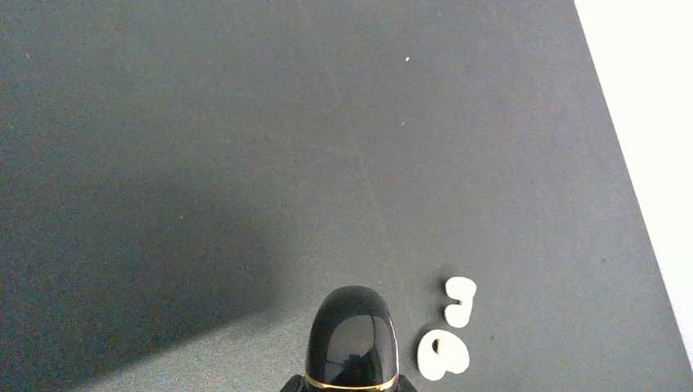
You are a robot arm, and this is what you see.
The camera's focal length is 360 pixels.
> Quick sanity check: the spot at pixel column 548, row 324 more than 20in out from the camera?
No
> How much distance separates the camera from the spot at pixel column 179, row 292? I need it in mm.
119
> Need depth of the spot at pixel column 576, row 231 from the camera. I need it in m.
0.318
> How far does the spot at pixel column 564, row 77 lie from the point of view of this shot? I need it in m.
0.371
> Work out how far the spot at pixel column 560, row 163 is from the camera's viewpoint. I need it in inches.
12.8
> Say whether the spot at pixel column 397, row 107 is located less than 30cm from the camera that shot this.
Yes
